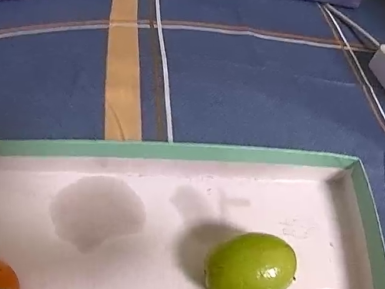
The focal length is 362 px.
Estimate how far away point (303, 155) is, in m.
0.216
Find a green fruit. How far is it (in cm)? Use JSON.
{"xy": [251, 266], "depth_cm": 17.5}
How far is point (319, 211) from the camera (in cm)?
22.8
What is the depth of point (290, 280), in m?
0.177
